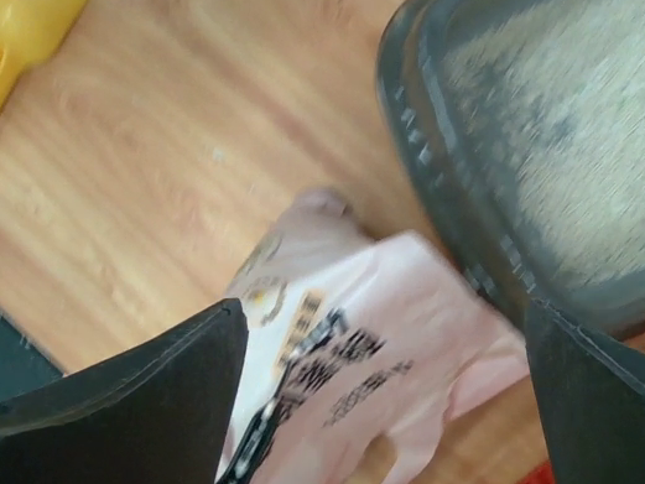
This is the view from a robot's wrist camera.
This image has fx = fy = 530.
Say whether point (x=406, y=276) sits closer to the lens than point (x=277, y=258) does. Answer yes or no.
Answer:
Yes.
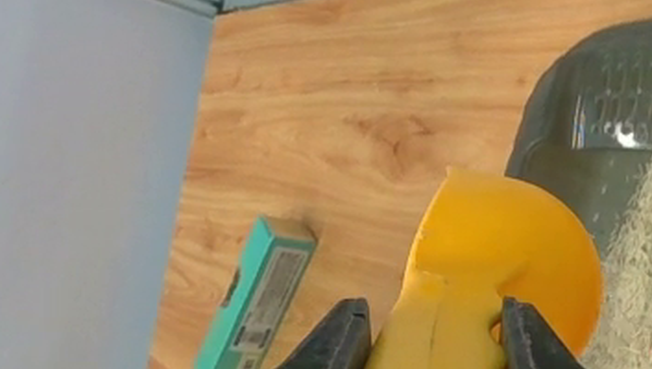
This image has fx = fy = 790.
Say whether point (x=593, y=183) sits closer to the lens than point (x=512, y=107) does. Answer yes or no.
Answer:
Yes.
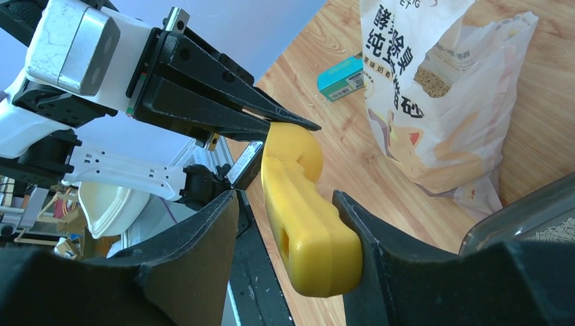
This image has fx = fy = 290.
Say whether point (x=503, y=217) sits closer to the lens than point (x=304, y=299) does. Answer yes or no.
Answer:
Yes.
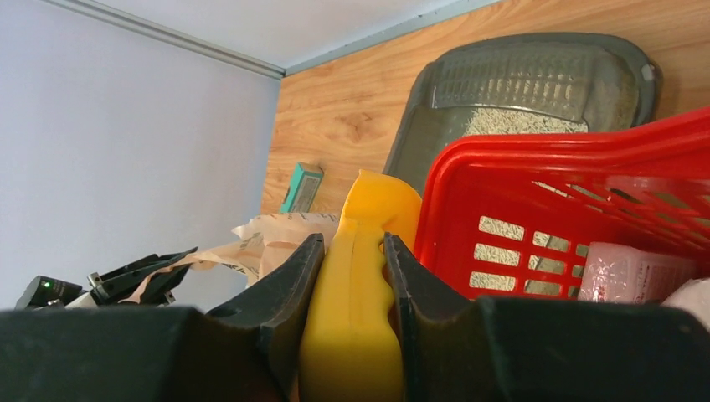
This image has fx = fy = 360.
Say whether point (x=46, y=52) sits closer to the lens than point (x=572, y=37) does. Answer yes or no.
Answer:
No.
